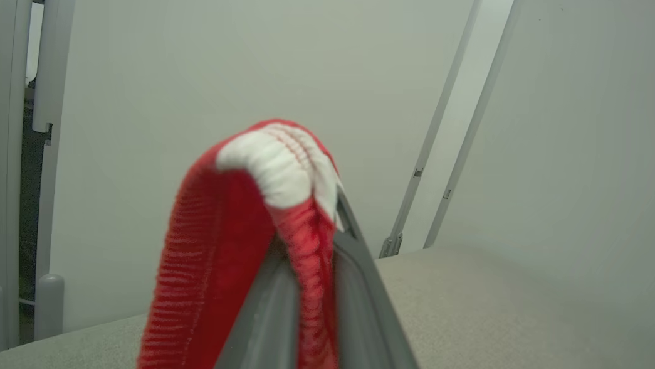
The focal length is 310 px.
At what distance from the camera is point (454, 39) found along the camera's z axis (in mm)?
1007

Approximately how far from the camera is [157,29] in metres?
0.459

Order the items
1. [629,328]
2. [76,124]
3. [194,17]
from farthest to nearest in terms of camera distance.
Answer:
[629,328] > [194,17] > [76,124]

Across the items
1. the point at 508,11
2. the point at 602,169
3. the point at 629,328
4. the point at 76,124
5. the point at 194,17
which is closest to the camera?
the point at 76,124

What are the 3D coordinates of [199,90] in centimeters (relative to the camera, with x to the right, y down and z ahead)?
(-22.9, -16.9, 53.6)

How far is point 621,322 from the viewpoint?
65.9 centimetres

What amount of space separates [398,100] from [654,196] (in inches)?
25.14

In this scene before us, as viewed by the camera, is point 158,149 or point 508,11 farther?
point 508,11

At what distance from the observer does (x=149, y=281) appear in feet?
1.985

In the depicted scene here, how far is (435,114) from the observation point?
108.5cm

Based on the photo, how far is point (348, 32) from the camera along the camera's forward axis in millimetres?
704

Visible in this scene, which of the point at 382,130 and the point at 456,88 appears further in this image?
the point at 456,88

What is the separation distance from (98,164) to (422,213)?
3.349 feet

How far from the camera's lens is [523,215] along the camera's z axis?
34.64 inches

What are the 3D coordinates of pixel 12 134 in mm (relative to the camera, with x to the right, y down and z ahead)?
(-434, -68, 391)

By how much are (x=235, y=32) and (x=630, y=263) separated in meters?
0.983

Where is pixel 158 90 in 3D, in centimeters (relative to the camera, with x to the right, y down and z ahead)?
(-27.9, -15.6, 49.2)

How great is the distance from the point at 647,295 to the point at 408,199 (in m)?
0.679

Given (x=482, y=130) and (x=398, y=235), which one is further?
(x=398, y=235)

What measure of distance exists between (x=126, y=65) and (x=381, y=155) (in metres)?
0.707

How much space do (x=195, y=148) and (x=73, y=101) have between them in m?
0.196

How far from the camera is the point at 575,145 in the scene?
77.8cm

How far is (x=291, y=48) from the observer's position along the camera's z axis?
624 mm
